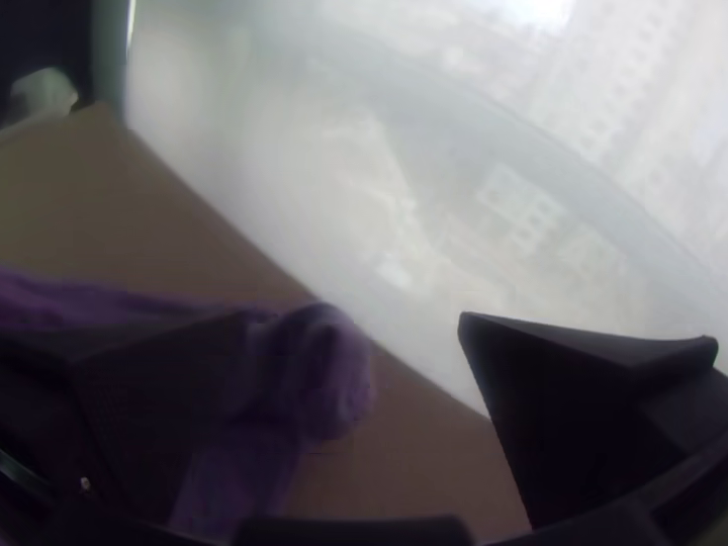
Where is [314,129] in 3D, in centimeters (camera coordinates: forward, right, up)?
(55.7, -8.4, 24.4)

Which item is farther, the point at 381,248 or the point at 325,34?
the point at 381,248

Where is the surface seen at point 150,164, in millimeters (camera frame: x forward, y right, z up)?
(416, -310, 149)

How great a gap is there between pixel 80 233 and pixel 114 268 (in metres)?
0.081

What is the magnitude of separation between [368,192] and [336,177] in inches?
2.68

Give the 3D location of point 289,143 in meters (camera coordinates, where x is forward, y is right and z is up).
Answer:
(0.602, -0.138, 0.239)

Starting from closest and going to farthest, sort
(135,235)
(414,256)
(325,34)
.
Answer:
(135,235), (325,34), (414,256)

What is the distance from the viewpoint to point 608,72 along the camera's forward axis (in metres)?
0.274

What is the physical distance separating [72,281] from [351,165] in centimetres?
44.9

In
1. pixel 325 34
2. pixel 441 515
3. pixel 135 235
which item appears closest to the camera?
pixel 441 515

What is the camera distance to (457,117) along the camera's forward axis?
416 mm

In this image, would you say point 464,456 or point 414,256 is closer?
point 464,456

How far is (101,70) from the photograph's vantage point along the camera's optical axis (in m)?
0.897

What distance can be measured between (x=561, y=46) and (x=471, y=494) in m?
0.486

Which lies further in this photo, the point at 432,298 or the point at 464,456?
the point at 432,298

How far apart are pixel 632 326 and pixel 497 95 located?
0.387 meters

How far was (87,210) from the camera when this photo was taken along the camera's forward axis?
1.089 feet

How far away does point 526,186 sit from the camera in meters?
0.411

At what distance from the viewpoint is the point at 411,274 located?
1.957ft

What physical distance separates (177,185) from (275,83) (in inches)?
11.08

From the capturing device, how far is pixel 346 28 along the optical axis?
420 mm

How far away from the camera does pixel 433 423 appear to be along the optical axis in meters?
0.315

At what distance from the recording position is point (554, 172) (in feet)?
1.242
